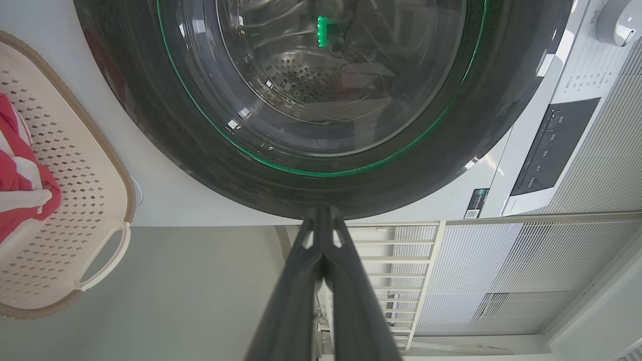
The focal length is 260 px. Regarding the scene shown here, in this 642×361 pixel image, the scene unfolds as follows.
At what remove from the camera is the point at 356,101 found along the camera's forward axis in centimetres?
36.1

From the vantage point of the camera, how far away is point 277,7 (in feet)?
1.04

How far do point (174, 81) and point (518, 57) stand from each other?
37.5cm

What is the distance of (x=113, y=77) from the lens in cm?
28.8

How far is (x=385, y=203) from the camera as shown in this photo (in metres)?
0.38

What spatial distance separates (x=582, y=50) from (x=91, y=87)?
0.62 metres

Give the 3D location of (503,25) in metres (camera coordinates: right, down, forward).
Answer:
(0.185, -0.158, 0.249)

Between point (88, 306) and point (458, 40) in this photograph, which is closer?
point (458, 40)

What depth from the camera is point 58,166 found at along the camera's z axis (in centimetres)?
37.6

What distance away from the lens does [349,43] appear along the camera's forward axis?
328 mm

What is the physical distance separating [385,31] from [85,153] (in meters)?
0.46

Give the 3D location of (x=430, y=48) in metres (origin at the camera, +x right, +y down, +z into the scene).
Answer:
(0.132, -0.160, 0.304)

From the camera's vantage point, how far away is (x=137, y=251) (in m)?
0.60

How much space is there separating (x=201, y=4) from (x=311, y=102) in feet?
0.58

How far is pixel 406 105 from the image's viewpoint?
34.0 centimetres

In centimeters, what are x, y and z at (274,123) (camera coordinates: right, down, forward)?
(-6.6, -8.3, 37.5)

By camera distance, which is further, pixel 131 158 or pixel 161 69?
pixel 131 158

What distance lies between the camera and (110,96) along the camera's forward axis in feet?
1.10

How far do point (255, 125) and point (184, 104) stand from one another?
9.2cm

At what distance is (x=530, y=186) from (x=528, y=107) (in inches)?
6.02

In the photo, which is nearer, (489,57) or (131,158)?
(489,57)
